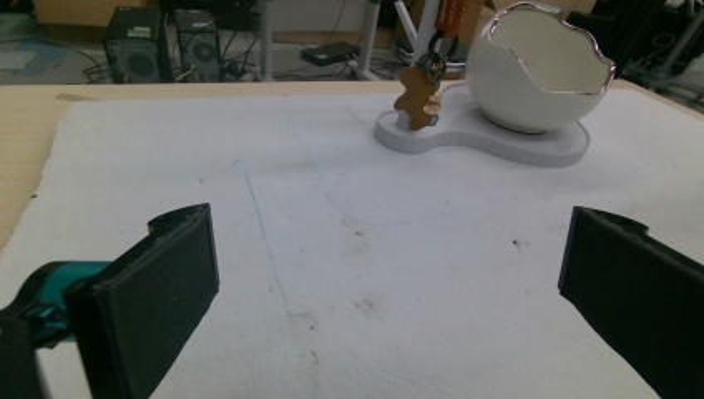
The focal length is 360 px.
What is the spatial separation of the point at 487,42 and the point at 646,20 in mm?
1239

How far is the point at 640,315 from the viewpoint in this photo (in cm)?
6.8

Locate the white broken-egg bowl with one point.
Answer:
(538, 75)

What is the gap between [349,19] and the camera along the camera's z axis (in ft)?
6.244

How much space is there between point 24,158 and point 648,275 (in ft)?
1.252

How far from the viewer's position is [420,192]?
290 mm

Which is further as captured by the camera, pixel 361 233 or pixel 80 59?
pixel 80 59

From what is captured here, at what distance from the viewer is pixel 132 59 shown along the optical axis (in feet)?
4.110

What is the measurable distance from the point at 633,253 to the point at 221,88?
16.88 inches

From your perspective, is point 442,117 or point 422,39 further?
point 442,117

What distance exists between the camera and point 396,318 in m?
0.198

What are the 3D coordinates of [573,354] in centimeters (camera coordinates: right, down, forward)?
(12.2, 8.5, 19.7)

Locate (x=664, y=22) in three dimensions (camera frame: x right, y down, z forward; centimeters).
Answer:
(247.0, -139.8, 283.4)

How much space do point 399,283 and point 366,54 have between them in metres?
2.000

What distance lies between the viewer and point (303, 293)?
0.661 ft

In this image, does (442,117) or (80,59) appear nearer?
(442,117)

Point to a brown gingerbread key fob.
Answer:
[419,98]

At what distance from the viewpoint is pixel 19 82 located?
1576mm

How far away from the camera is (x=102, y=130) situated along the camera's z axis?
11.46 inches
